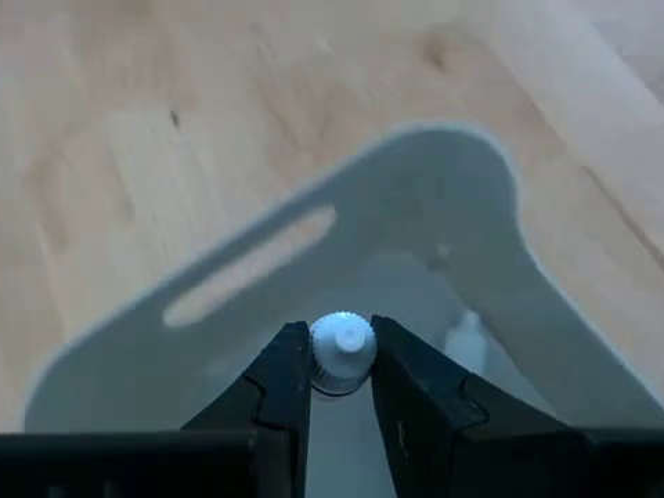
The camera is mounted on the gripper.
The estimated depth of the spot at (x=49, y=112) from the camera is 21cm.
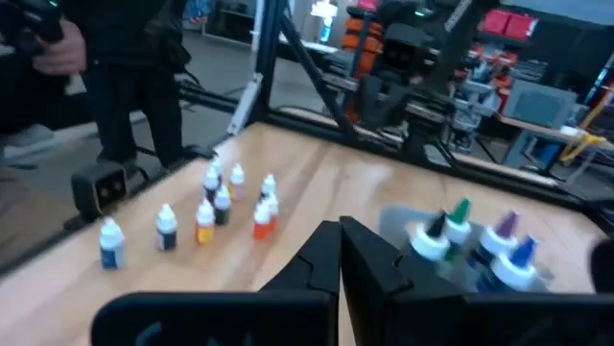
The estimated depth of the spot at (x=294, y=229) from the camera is 39cm.
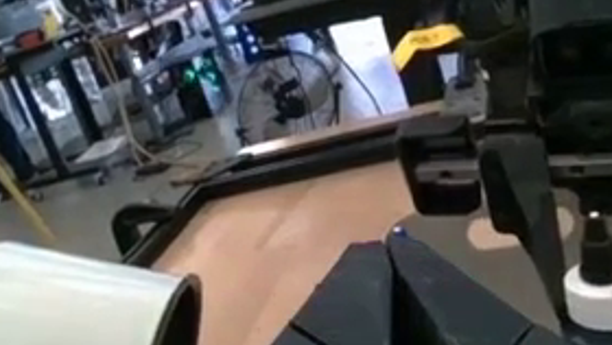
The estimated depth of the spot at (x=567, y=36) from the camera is 30cm.
